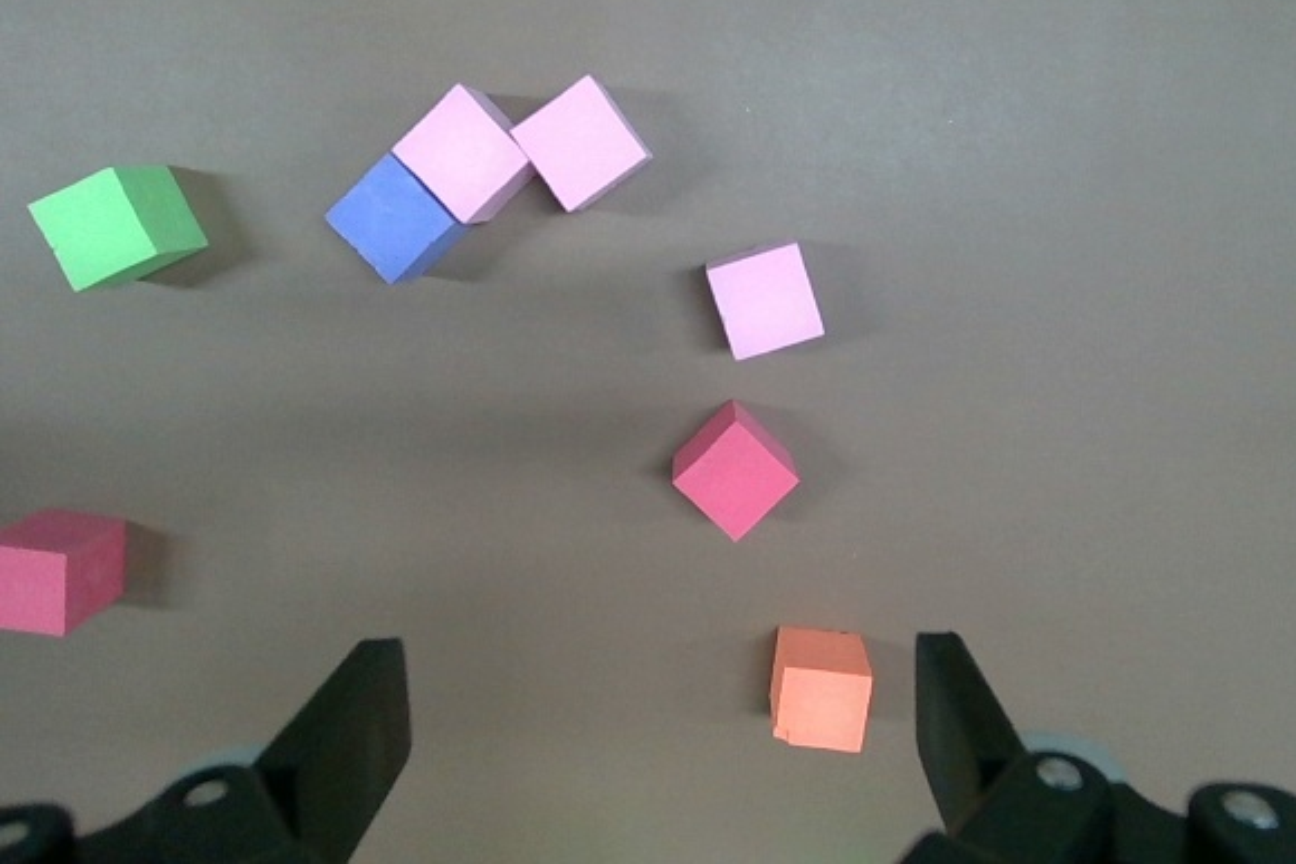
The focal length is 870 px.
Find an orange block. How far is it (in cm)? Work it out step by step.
Pixel: (825, 688)
Endpoints: (814, 749), (827, 631)
Span in pixels = sqrt((827 - 814)**2 + (749 - 631)**2) = 119 px
Real span ~ 7.9 cm
Distance = focal length * real span / span in pixels = 870 * 7.9 / 119 = 57.8 cm
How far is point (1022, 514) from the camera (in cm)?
62.8
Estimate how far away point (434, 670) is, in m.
0.65
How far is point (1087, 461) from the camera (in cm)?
62.2
